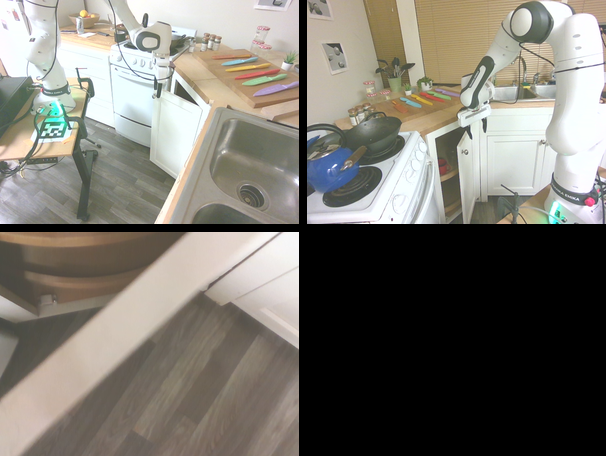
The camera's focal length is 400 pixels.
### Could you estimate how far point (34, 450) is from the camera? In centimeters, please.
About 93.2 centimeters from the camera.

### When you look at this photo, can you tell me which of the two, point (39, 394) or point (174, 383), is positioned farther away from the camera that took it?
Looks like point (174, 383).

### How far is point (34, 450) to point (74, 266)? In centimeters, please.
Somewhere around 43.5 centimeters.

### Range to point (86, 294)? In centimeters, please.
Approximately 85.4 centimeters.

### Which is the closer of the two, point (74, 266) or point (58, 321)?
The closer one is point (74, 266).

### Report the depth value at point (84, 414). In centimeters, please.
About 94.6 centimeters.

